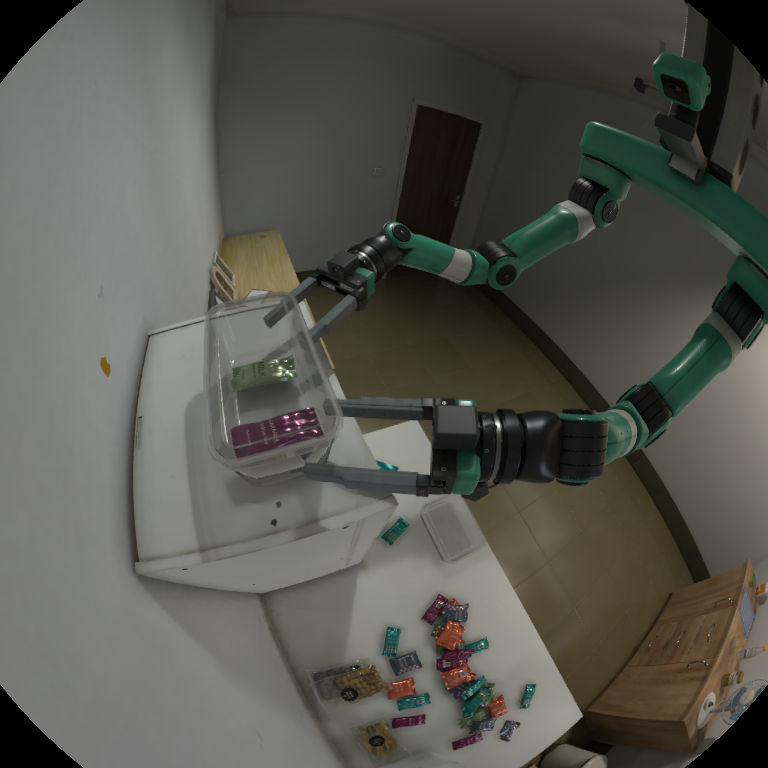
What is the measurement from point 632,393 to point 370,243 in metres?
0.464

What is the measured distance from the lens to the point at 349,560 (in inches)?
22.64

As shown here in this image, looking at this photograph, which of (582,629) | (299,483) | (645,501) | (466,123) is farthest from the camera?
(466,123)

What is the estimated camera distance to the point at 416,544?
79.2cm

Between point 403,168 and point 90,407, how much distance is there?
2997 millimetres

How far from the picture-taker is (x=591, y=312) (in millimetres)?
2154

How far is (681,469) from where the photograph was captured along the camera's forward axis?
147.8 cm

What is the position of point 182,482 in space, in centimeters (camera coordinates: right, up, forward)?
(-22.6, -11.1, 26.3)

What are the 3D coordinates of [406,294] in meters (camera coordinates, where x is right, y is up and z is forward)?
(0.245, 0.974, 3.095)

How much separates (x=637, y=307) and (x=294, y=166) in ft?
10.110

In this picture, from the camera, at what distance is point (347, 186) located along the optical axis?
89.16 inches

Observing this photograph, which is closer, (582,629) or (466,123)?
(582,629)

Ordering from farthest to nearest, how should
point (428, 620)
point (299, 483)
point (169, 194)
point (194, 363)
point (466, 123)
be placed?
point (466, 123), point (428, 620), point (169, 194), point (194, 363), point (299, 483)

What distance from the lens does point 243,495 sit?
0.891 feet

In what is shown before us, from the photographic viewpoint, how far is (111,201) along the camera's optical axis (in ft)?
0.765

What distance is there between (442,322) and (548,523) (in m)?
2.050

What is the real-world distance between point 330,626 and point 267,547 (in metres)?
0.612

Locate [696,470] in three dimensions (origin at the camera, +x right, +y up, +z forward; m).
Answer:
(2.549, -0.705, 1.336)

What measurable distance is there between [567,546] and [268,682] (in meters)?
1.927

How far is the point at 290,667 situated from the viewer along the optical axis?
49.1cm

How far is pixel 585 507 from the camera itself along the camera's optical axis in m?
1.689

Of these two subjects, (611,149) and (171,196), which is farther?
(171,196)

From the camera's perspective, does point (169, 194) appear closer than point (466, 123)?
Yes
